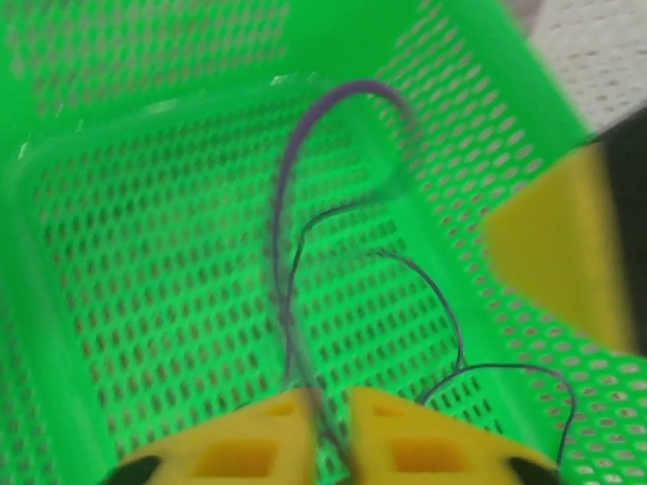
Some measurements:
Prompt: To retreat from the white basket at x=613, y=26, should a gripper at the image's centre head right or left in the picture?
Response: Left

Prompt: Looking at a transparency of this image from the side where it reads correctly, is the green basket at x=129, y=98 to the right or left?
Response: Left

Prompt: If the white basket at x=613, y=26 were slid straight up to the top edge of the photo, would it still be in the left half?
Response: No

